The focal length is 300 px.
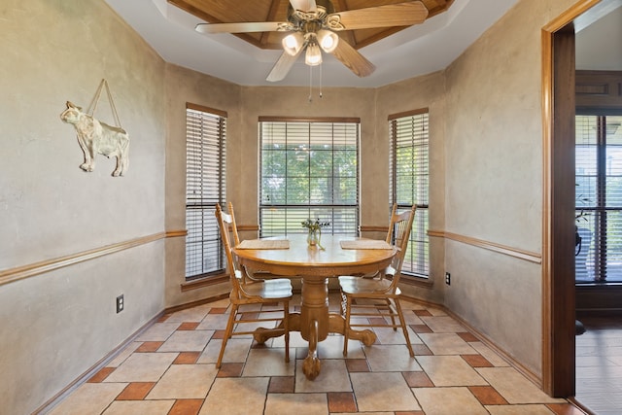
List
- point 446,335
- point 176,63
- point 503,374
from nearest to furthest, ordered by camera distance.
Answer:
1. point 503,374
2. point 446,335
3. point 176,63

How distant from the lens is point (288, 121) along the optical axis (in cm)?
373

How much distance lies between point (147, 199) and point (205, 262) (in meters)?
1.05

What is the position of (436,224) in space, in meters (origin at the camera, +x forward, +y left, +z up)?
(3.30, -1.37, -0.18)

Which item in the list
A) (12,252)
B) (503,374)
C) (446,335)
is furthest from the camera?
(446,335)

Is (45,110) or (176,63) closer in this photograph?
(45,110)

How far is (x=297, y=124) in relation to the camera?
3770mm

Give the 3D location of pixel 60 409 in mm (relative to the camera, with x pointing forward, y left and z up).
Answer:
(1681, 1387, -1121)

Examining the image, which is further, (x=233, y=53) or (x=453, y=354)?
(x=233, y=53)

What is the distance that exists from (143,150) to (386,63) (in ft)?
8.22

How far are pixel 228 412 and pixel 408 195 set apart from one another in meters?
2.80

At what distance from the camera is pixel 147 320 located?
2748mm

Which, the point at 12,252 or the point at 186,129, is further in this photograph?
the point at 186,129

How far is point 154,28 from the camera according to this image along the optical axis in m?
2.49

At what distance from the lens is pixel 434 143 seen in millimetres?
3309

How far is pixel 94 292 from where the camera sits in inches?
80.6

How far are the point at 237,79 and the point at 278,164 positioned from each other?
3.55 ft

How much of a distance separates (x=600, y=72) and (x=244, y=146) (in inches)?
150

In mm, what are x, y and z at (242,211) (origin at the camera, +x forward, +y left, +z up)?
(3688, 833, -47)

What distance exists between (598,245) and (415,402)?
9.63 ft

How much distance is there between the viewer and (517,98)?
2127mm

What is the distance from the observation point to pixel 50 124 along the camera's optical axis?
1687 mm

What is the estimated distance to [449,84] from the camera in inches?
123
